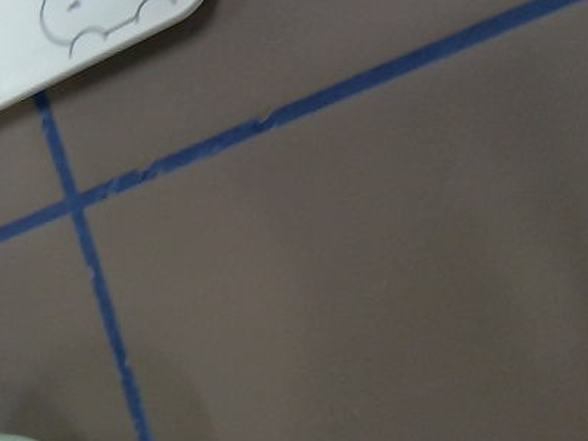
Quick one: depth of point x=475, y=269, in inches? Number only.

13.9

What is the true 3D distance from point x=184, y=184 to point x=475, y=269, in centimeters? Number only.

16.7

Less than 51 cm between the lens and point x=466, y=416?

Yes.

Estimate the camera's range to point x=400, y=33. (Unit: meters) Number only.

0.362

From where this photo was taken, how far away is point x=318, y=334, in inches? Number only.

14.7

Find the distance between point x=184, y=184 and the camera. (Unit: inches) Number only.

15.5

